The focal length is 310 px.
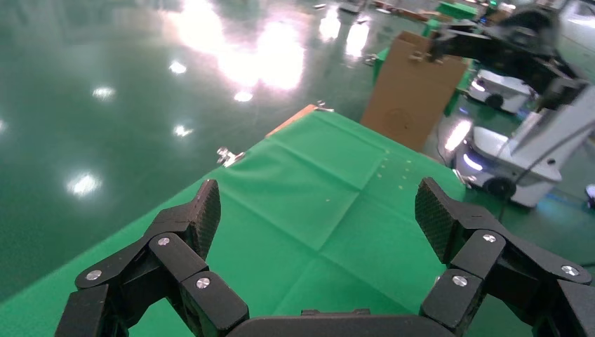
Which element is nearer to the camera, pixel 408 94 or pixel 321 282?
pixel 321 282

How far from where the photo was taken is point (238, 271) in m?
0.57

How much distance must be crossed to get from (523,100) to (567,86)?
3.98 metres

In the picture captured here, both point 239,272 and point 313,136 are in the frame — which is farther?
point 313,136

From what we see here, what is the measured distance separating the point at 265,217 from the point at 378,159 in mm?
463

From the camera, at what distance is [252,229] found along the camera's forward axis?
2.126 feet

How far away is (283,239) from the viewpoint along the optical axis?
0.65m

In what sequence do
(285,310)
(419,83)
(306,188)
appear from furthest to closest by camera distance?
(419,83)
(306,188)
(285,310)

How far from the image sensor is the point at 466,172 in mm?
2157

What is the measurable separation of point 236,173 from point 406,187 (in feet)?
1.64

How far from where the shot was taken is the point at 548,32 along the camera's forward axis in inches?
13.29

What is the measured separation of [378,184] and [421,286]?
31.5 cm

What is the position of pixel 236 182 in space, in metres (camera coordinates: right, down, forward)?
(-0.151, 0.024, 0.746)

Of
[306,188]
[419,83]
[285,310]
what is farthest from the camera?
[419,83]

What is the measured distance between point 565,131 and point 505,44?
192.1 centimetres

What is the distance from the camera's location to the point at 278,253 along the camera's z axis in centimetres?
61.9

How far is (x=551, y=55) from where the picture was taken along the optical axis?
316mm

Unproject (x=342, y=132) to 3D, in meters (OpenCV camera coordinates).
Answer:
(0.152, -0.136, 1.045)

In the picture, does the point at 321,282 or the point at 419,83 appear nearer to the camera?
the point at 321,282

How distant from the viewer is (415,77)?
5.306ft

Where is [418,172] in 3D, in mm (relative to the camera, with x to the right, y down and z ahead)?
(390, 0, 989)

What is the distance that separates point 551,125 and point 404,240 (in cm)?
164.6

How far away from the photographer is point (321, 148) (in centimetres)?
94.2
